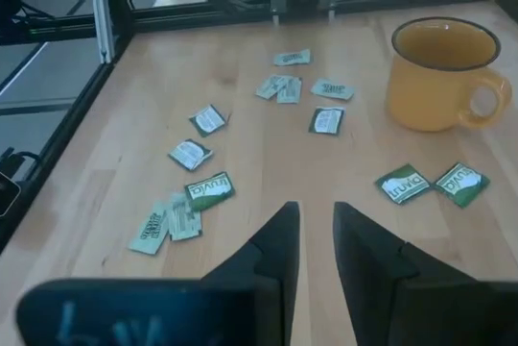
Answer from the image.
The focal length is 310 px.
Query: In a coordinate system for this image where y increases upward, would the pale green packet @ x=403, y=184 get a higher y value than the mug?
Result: no
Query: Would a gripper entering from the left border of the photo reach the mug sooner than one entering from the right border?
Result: no
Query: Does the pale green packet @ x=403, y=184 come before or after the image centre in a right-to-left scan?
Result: before
